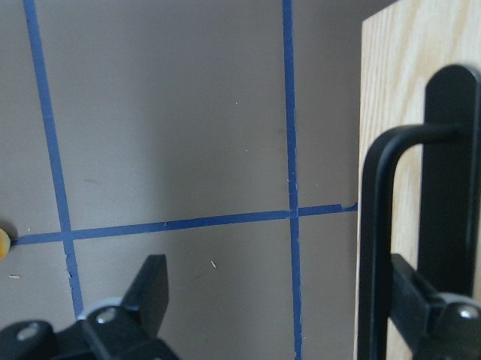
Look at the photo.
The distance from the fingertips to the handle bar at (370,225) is 50 millimetres.
